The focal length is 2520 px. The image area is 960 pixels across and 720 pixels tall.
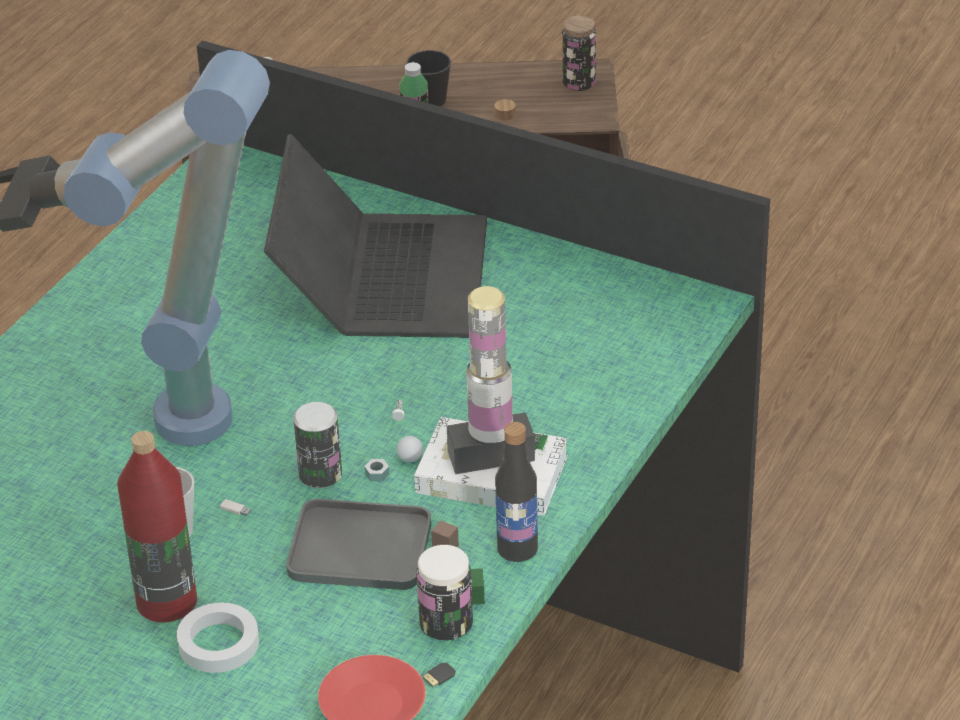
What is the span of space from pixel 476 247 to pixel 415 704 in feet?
3.407

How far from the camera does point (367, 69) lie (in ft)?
16.682

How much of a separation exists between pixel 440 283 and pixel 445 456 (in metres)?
0.456

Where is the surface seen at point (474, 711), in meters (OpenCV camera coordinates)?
(-0.010, 0.646, 4.630)

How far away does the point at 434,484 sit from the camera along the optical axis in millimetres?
3758

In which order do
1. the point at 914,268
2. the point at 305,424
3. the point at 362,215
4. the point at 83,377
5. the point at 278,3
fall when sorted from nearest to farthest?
the point at 305,424
the point at 83,377
the point at 362,215
the point at 914,268
the point at 278,3

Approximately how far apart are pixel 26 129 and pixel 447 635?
296.9cm

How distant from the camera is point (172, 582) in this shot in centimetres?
354.0

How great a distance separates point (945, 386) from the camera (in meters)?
5.302

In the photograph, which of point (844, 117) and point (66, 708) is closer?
point (66, 708)

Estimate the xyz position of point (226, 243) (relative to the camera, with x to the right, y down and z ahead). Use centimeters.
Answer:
(-43.0, -19.8, 427.4)

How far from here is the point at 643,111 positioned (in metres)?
6.124

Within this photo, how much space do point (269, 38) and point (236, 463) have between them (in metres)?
2.766

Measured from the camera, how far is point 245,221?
14.178ft

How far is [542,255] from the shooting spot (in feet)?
13.862

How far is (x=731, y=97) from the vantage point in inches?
242.56

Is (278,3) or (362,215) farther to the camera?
(278,3)
